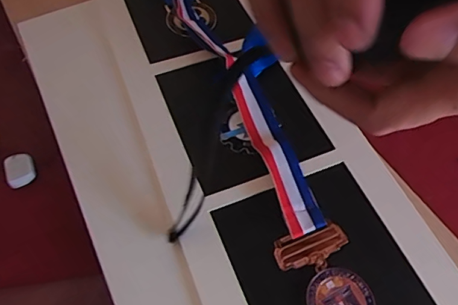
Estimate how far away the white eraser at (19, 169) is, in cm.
33.4
